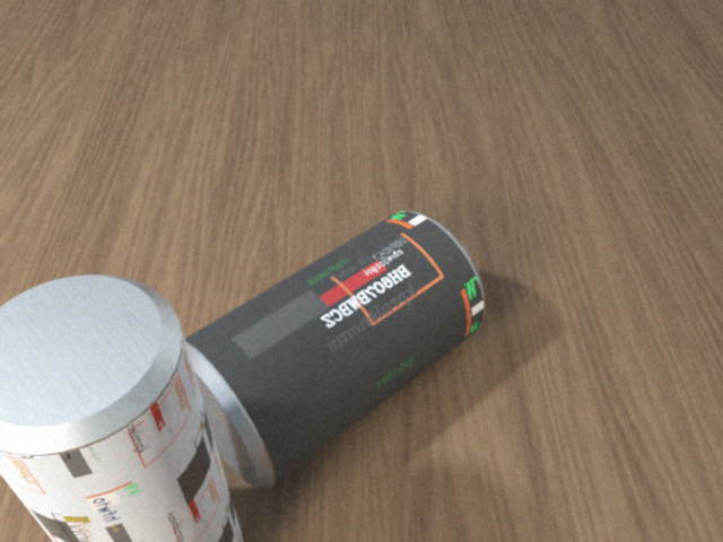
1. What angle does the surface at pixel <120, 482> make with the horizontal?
90 degrees
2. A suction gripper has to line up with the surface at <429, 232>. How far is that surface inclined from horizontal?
4 degrees
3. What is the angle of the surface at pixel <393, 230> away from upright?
73 degrees
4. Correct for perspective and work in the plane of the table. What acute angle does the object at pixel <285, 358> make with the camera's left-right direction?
41 degrees
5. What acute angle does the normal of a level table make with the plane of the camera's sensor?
46 degrees
